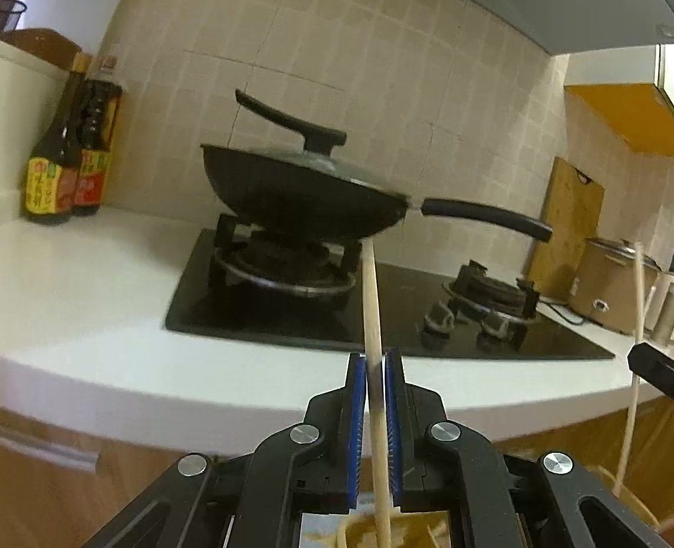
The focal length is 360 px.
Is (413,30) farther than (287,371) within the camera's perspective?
Yes

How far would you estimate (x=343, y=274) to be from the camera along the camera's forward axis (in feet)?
1.89

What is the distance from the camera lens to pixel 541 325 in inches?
24.36

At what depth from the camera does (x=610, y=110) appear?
0.87 meters

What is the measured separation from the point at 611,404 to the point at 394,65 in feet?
2.74

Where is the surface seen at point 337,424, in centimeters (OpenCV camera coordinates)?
(-0.1, 3.8, 8.5)

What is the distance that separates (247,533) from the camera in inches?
1.89

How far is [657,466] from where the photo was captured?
0.59m

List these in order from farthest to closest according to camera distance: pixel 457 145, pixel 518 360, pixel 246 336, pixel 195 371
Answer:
pixel 457 145, pixel 518 360, pixel 246 336, pixel 195 371

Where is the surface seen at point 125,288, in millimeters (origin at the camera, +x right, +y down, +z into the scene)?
(-226, 15, 337)

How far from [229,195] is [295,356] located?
0.775 feet

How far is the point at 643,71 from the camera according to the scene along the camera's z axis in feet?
1.97

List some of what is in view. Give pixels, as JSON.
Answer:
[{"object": "chopstick", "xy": [377, 384]}, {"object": "black glass hob", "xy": [404, 310]}]

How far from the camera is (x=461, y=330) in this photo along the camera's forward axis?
47.6cm

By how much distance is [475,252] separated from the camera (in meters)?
0.98

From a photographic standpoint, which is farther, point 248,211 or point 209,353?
point 248,211

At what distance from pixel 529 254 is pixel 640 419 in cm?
63.7

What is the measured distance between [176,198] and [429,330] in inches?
23.42
